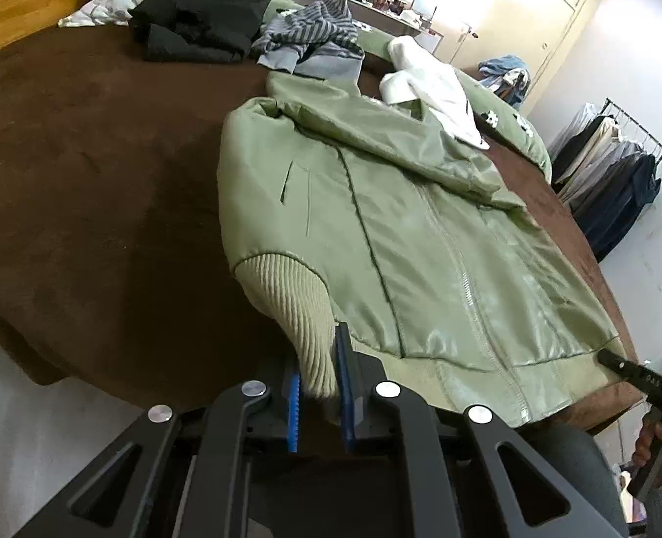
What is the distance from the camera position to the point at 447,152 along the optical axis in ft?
1.56

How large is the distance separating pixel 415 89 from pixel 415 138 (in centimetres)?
38.1

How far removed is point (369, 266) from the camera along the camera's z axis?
239 millimetres

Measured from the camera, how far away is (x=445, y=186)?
43.5 centimetres

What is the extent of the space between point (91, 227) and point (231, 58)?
519mm

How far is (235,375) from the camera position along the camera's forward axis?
163 mm

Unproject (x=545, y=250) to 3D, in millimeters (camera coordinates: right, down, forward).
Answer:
(366, -28, 419)

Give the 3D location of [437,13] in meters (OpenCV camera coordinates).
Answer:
(0.871, -1.972, 1.616)

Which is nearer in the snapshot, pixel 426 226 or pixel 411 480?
pixel 411 480

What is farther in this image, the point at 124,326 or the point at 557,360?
the point at 557,360

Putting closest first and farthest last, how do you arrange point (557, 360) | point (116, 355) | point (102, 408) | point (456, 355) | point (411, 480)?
point (411, 480), point (102, 408), point (116, 355), point (456, 355), point (557, 360)

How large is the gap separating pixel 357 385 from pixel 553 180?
1911mm

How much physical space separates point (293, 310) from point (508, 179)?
2.788 ft

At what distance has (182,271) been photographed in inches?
7.40

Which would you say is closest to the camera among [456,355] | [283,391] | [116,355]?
[283,391]

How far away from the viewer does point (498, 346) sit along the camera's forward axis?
24.5 cm

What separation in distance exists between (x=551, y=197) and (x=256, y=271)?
114.1cm

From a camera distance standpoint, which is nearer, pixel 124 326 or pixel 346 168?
pixel 124 326

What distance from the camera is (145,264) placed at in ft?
0.58

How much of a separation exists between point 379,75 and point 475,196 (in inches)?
24.62

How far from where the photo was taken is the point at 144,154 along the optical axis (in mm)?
239

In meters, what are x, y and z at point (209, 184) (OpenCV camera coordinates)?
(-0.109, -0.076, 0.250)

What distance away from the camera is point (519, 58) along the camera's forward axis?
5.777 ft
